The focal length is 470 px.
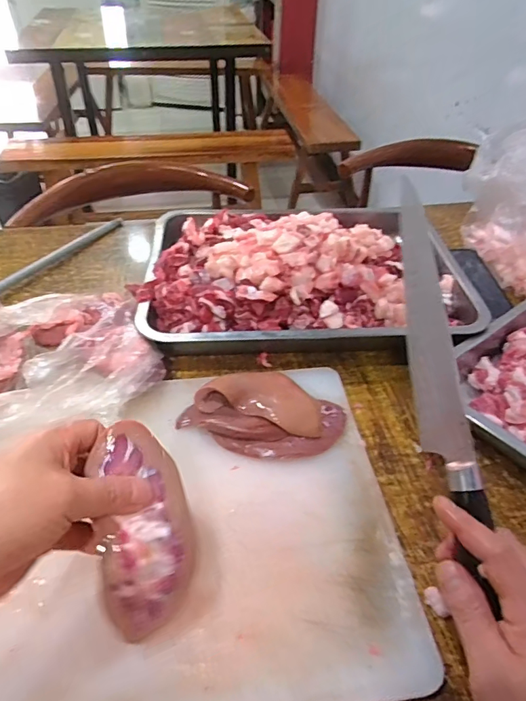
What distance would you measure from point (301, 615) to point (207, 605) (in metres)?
0.07

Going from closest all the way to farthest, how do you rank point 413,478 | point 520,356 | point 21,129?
1. point 413,478
2. point 520,356
3. point 21,129

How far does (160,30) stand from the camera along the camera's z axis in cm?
211.5

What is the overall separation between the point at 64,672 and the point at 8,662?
1.44 inches

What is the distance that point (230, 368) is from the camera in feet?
1.70

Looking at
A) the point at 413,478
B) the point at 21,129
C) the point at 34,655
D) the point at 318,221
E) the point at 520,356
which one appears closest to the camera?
the point at 34,655

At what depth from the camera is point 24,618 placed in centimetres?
32.3

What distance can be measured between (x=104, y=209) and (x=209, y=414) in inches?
86.35

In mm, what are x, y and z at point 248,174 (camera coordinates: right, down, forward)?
(-58, -701, 1876)

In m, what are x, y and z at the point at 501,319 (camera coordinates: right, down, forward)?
(0.270, -0.035, 0.533)

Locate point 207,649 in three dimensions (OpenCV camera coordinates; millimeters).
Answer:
(-37, 195, 308)

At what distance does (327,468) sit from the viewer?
418 mm

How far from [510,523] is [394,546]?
0.365 feet

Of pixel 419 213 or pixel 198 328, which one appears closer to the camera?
pixel 419 213

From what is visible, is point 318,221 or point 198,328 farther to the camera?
point 318,221

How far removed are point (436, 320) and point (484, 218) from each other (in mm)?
423

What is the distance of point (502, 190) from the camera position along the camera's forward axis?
62.4 centimetres

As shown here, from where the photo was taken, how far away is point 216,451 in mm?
426

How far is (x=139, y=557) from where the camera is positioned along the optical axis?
28.4cm

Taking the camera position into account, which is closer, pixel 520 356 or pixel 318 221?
pixel 520 356

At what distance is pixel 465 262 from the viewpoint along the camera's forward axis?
68.9 centimetres

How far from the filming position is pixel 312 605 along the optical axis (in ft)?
1.09

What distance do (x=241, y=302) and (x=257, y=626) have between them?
311 mm
